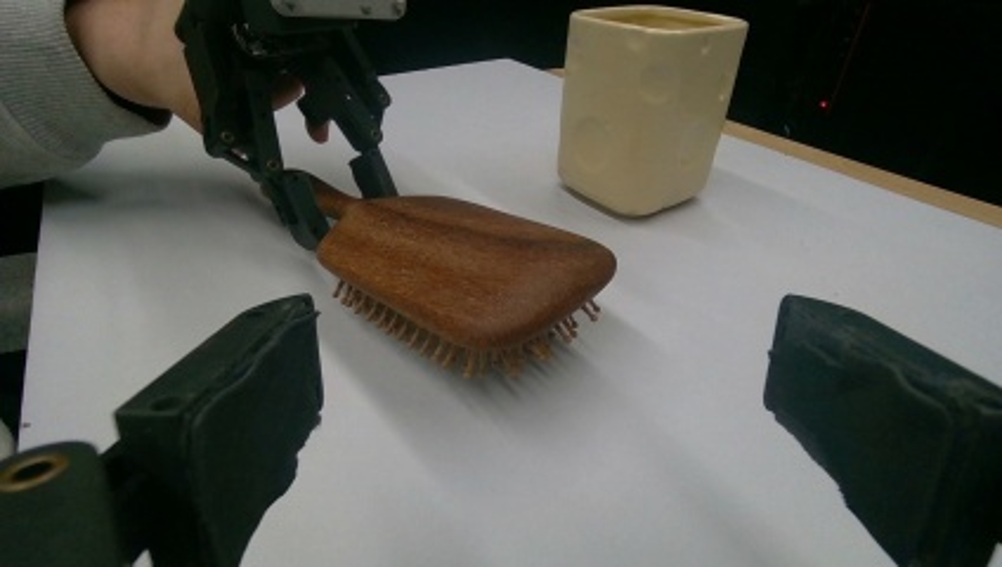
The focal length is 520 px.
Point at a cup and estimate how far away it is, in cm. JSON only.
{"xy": [653, 53], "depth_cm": 26.3}
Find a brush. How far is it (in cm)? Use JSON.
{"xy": [471, 279], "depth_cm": 18.3}
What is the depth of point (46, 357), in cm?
21.5
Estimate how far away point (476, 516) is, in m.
0.163
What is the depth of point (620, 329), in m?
0.240
